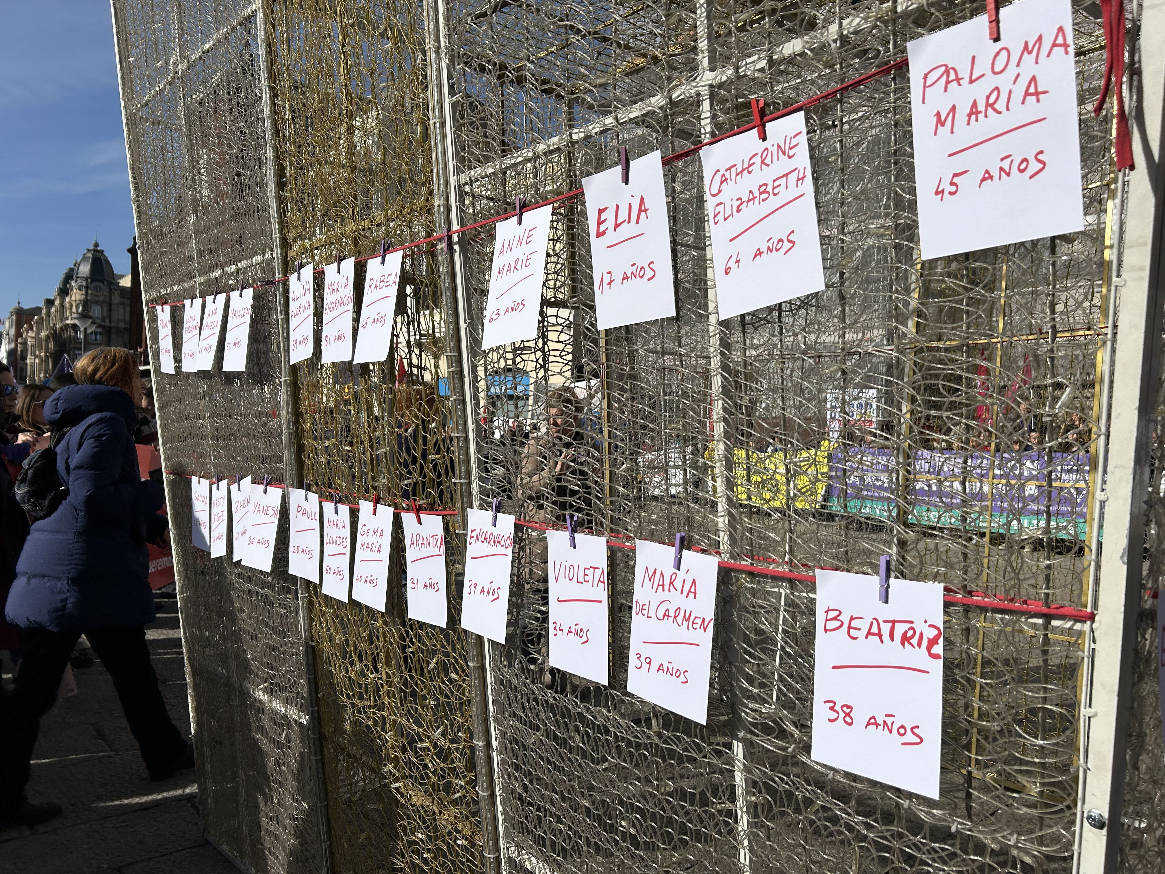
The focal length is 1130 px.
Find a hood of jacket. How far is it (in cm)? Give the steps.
Position in the image: (87, 405)
Edge pixels: (44, 406), (133, 403)
Apparent size = √((133 − 44)² + (406 − 403)²) = 89 px
Real size ≈ 29.2 cm
Depth = focal length × real size ÷ apparent size = 1130 × 29.2 ÷ 89 = 370.7 cm
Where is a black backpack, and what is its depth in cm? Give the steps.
Position in the image: (41, 481)
Edge pixels: (31, 521), (54, 428)
Apparent size = √((54 − 31)² + (521 − 428)²) = 96 px
Real size ≈ 33.6 cm
Depth = focal length × real size ÷ apparent size = 1130 × 33.6 ÷ 96 = 395.5 cm
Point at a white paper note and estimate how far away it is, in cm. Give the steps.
Position in the image: (881, 677)
Edge pixels: (863, 578), (892, 782)
Apparent size = √((892 − 863)² + (782 − 578)²) = 206 px
Real size ≈ 30.7 cm
Depth = focal length × real size ÷ apparent size = 1130 × 30.7 ÷ 206 = 168.4 cm
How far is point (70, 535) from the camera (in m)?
3.75
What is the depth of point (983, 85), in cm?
155.5
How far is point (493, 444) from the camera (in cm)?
236.2
